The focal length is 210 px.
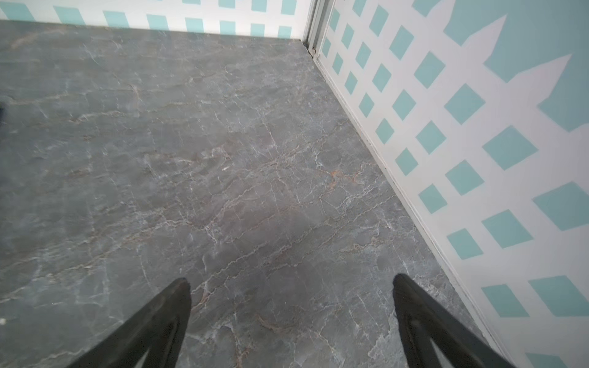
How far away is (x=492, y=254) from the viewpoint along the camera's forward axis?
22.5cm

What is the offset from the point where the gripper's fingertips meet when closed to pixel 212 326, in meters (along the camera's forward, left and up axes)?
(0.056, 0.058, -0.051)

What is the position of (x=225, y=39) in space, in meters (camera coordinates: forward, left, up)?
(0.372, 0.117, 0.234)

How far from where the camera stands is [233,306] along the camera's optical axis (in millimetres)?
161

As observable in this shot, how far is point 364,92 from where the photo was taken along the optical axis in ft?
1.22

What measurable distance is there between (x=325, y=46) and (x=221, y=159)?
378mm

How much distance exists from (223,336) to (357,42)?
0.44 m

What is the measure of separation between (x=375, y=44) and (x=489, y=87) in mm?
183

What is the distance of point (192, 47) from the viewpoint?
0.34 metres

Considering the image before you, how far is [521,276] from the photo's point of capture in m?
0.21

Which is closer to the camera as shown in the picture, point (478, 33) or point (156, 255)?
point (156, 255)

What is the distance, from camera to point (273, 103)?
30.3cm

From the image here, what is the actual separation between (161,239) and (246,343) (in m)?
0.10

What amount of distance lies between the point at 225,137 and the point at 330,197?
0.466 feet

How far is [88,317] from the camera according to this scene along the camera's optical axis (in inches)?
5.50

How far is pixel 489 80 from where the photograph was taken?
20.8 cm

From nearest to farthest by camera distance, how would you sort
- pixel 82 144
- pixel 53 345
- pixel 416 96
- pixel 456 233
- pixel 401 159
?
pixel 53 345 < pixel 82 144 < pixel 456 233 < pixel 416 96 < pixel 401 159

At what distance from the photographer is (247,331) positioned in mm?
154

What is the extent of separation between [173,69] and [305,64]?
0.726 feet

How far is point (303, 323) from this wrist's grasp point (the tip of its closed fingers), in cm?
9.2

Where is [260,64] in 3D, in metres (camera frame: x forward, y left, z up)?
(0.351, 0.050, 0.180)

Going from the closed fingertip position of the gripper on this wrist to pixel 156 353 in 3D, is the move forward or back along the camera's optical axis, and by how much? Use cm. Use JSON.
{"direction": "back", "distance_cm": 2.5}

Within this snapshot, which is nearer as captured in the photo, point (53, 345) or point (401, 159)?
point (53, 345)

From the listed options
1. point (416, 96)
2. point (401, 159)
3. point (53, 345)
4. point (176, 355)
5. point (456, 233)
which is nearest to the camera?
point (176, 355)

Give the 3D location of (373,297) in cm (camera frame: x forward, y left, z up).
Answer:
(18.8, -7.6, -10.1)

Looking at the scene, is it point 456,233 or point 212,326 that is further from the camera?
point 456,233

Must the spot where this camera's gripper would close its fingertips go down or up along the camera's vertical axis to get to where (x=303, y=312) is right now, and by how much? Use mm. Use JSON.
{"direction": "down", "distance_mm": 52}
